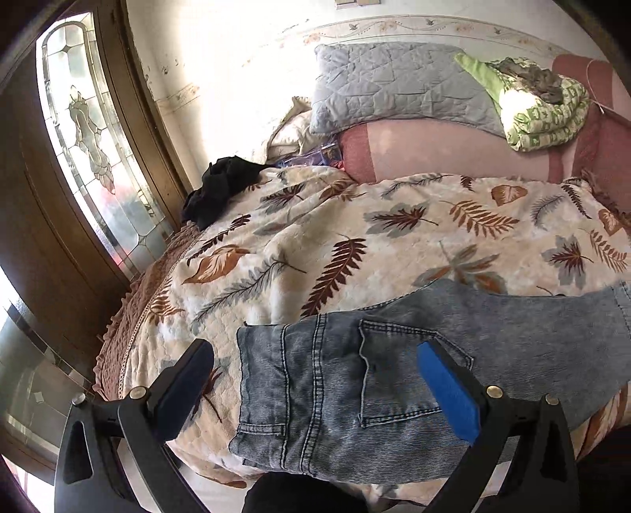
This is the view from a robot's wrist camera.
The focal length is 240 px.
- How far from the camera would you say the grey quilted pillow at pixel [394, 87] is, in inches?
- 19.8 inches
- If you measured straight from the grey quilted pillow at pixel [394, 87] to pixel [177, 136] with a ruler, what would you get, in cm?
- 107.4 centimetres
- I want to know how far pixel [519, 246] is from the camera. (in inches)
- 12.9 inches
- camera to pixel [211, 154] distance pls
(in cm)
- 105.6 centimetres
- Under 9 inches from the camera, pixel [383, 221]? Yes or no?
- no
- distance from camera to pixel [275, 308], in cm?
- 34.1 centimetres
